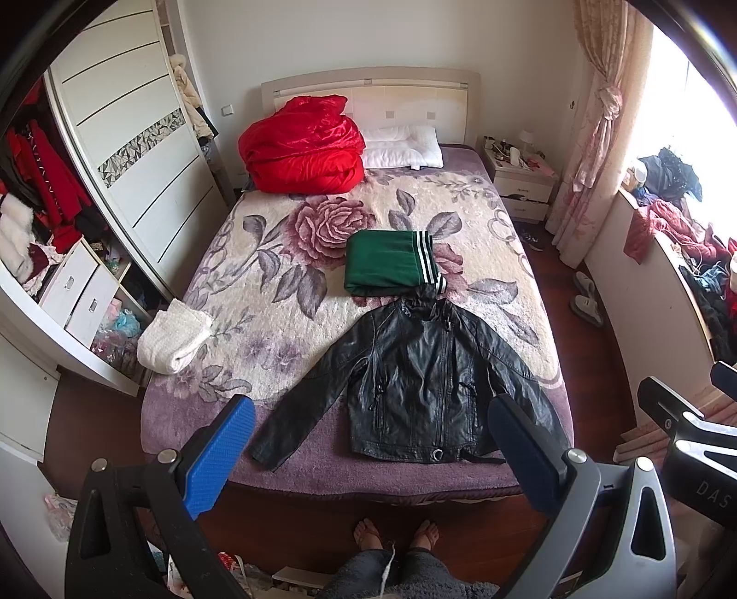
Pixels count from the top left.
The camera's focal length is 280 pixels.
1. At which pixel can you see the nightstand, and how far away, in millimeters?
x=522, y=182, 1548 millimeters
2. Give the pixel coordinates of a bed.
x=267, y=477
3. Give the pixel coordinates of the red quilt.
x=302, y=148
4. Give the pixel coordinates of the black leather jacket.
x=414, y=383
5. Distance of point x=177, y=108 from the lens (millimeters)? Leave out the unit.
1168
